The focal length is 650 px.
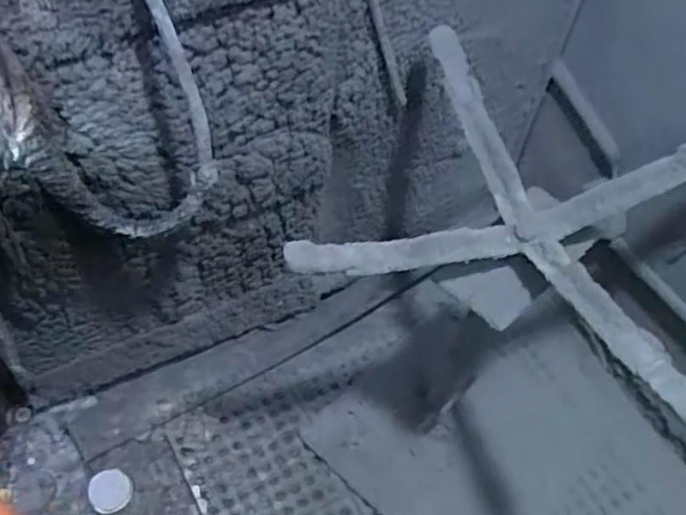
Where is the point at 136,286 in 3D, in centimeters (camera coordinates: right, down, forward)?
(-40.3, 5.8, 123.6)

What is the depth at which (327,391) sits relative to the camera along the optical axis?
5.207ft

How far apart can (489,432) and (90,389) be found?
3.203ft

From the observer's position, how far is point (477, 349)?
5.450 feet

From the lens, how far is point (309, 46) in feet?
3.453

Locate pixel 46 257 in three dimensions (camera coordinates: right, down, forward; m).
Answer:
(-0.466, 0.001, 0.991)

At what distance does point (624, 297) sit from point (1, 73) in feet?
4.329

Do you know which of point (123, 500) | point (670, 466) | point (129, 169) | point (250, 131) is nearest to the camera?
point (129, 169)

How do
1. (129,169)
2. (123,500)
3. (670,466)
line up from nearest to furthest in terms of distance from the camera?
(129,169) → (123,500) → (670,466)

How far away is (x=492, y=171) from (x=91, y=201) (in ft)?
1.987

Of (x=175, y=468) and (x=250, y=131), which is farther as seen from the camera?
(x=175, y=468)

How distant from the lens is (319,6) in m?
1.008

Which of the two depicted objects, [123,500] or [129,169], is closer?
[129,169]

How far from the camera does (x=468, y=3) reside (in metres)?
1.230

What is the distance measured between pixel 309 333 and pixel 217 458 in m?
0.397

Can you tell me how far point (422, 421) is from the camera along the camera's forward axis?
1.537 metres

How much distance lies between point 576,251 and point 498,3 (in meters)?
0.513

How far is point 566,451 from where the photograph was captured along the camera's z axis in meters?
1.557

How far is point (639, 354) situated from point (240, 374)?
100.9cm

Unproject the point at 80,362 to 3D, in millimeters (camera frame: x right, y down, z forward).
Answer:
(-575, 230, 1365)

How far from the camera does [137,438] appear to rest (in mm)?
1438

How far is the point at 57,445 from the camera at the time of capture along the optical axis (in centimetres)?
143.1
